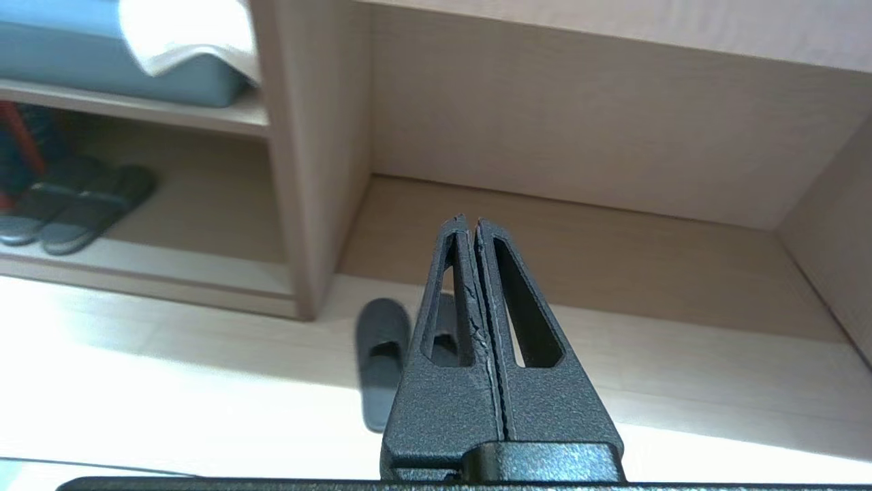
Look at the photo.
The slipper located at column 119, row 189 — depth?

Around 938 millimeters.

